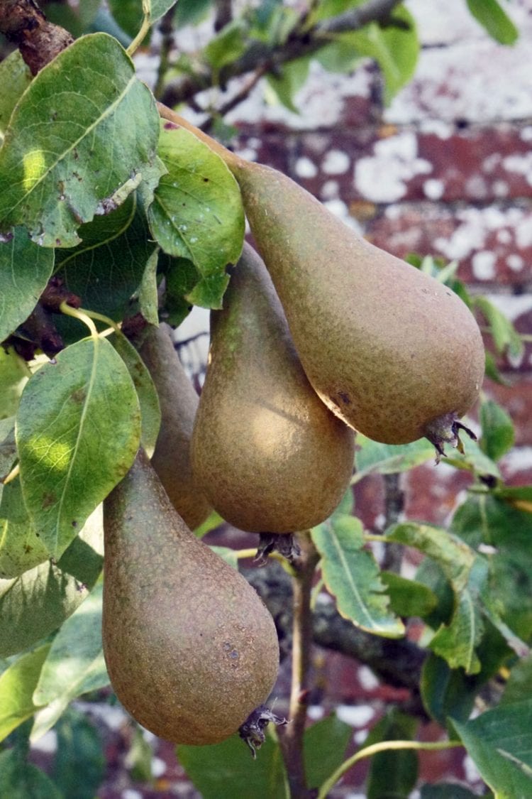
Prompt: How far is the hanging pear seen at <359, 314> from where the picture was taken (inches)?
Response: 20.7 in

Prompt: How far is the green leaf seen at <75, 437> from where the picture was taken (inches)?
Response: 20.6 in

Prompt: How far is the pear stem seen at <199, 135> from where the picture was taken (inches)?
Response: 22.6 in

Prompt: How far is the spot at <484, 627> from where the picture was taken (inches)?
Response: 31.6 in

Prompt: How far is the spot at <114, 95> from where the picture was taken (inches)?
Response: 20.5 in

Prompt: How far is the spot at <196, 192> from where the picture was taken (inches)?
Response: 21.4 in

